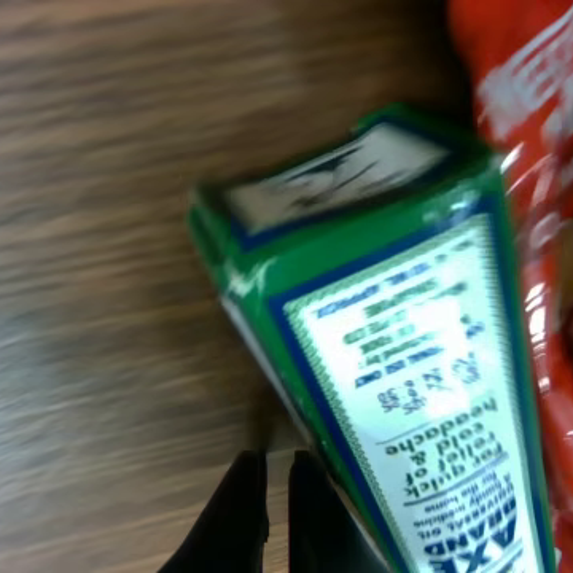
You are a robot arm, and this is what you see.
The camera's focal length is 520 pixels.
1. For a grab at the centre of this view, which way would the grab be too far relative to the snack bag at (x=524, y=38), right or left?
left
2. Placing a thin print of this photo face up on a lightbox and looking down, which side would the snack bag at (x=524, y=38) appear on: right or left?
right
